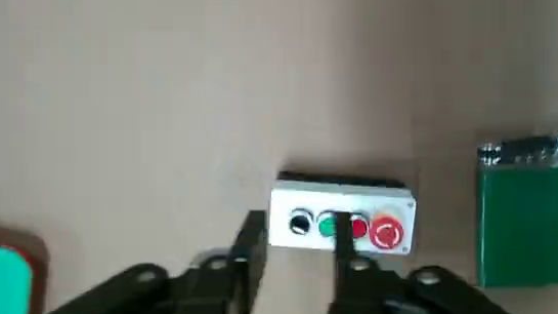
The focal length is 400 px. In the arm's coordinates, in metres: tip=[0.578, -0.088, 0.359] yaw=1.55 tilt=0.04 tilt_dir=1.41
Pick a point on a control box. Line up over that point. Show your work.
Control box: pixel (305, 200)
Going straight down, the gripper lands at: (310, 105)
Gap right in the image: about -0.006 m
Gap up in the image: about -0.102 m
Image right, in the arm's axes = (cos(yaw), sin(yaw)) = (cos(1.55), sin(1.55)) = (0.021, 1.000)
Image up, in the arm's axes = (-sin(yaw), cos(yaw)) = (-1.000, 0.021)
Move = gap right * image right + gap up * image up = -0.006 * (0.021, 1.000) + (-0.102) * (-1.000, 0.021) = (0.102, -0.008) m
Goal = tip + move = (0.578, -0.088) + (0.102, -0.008) = (0.680, -0.096) m
Distance to move = sqrt(0.102^2 + (-0.008)^2) = 0.102 m
Lined up before the move (within 0.02 m)? 0.102 >= 0.02, so no
